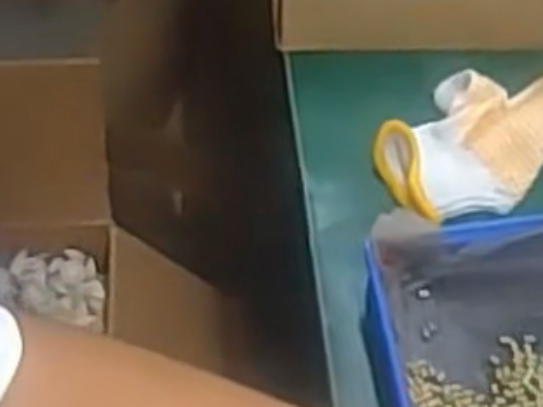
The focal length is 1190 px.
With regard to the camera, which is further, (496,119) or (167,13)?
(167,13)

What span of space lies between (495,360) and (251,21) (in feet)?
4.037

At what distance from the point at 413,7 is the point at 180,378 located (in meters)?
0.371

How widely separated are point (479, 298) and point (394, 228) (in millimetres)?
73

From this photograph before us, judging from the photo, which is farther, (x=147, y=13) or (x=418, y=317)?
(x=147, y=13)

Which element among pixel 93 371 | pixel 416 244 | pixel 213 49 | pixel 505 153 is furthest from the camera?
pixel 213 49

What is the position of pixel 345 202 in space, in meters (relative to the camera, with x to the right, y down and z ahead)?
(0.046, -0.001, 0.742)

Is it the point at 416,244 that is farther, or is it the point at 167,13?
the point at 167,13

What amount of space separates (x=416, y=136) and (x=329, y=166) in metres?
0.059

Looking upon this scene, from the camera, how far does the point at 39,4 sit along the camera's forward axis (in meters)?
1.903

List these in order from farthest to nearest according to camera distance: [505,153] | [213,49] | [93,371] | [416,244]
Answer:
[213,49] → [505,153] → [416,244] → [93,371]

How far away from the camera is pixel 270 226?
59.28 inches

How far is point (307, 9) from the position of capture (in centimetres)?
80.5

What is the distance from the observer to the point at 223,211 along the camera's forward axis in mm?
1523

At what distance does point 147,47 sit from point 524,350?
1316 mm

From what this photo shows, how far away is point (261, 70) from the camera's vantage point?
1830 millimetres

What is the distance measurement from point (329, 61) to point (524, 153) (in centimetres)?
16.0

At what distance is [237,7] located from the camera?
71.87 inches

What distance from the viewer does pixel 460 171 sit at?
2.446 feet

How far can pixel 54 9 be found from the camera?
6.251 ft

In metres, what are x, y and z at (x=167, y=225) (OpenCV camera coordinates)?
(-0.129, 0.027, 1.496)

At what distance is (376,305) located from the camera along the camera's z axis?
0.665 meters

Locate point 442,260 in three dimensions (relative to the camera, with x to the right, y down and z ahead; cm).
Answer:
(9.8, 3.2, 67.7)
